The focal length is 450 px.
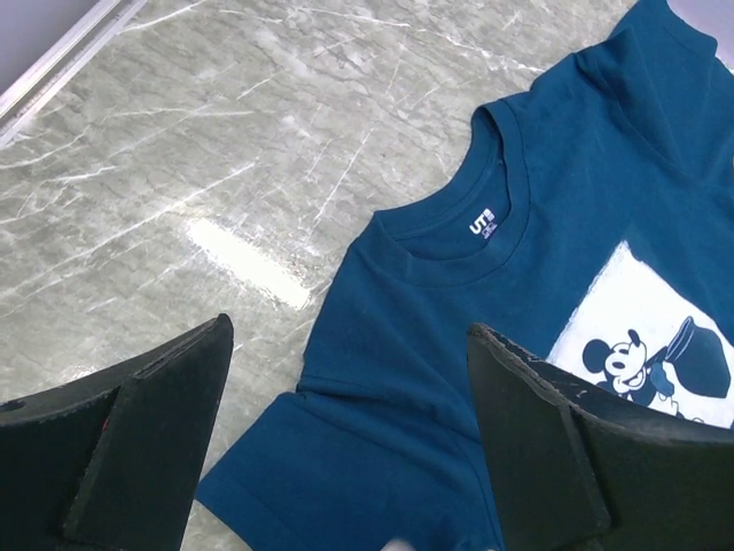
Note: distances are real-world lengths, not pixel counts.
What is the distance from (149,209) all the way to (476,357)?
0.846ft

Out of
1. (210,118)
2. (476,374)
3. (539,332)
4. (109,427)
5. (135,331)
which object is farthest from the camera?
(539,332)

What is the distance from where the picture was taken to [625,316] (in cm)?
38.6

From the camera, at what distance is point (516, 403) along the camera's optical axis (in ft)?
0.330

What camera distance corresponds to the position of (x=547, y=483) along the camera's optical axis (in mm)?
83

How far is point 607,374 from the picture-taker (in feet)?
1.223

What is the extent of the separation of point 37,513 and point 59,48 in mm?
356

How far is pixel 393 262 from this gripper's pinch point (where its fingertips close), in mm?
192

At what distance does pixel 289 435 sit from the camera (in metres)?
0.303

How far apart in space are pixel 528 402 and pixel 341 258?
249 mm

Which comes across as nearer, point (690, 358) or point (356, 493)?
point (356, 493)

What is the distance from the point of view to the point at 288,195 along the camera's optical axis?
33.1 cm

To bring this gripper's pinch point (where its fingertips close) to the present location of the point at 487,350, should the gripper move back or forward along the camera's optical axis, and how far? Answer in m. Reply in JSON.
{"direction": "back", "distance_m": 0.024}

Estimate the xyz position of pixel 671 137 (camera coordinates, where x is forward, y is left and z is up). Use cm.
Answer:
(41.0, -28.3, 13.0)

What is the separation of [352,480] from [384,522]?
38 millimetres

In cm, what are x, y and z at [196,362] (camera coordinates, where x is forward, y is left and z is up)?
(11.9, 4.5, -2.2)

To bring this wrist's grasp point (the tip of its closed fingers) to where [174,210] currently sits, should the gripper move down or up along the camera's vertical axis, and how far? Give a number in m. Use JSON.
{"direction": "up", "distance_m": 0.065}

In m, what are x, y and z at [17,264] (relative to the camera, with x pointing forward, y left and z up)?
(0.283, 0.222, 0.009)

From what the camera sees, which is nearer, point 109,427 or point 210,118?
point 109,427

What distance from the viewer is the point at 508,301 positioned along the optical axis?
0.356 meters

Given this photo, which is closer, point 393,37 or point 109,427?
point 109,427

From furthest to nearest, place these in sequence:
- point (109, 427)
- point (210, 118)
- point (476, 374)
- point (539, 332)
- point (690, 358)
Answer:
point (690, 358)
point (539, 332)
point (210, 118)
point (476, 374)
point (109, 427)

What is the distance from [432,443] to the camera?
328mm

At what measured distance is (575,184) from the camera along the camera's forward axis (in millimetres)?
387

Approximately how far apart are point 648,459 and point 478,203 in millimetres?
327

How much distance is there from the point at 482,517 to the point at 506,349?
0.270 metres

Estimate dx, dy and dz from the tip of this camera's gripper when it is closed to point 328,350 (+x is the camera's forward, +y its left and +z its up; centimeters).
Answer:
(16.8, 2.0, -3.3)
